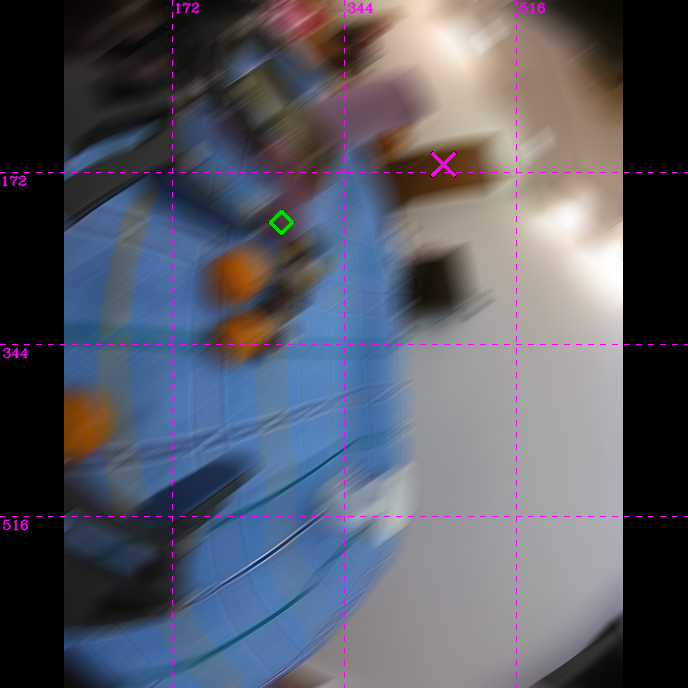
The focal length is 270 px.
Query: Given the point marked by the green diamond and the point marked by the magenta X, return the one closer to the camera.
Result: Pretty sure it's the point marked by the green diamond.
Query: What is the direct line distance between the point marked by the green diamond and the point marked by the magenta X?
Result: Looks like 448.0 cm.
